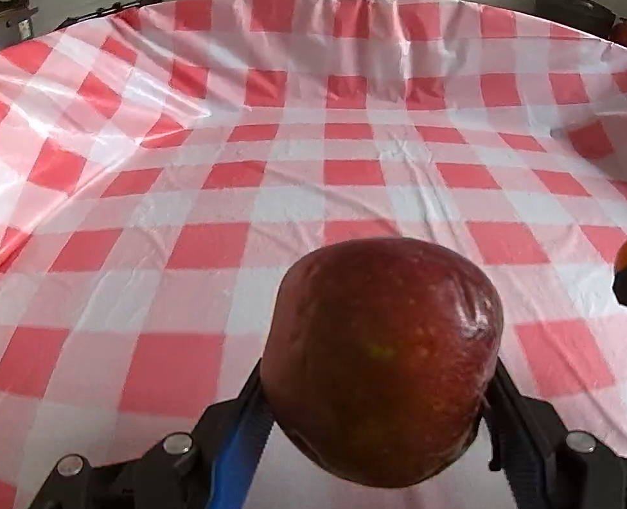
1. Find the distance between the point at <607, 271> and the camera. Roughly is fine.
10in
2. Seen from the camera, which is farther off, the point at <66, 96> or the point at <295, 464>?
the point at <66, 96>
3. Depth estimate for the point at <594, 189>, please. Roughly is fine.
14in
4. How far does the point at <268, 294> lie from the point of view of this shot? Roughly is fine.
10in
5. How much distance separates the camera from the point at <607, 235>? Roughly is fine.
11in
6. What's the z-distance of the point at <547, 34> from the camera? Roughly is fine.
17in
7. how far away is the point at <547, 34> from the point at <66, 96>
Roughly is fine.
25in
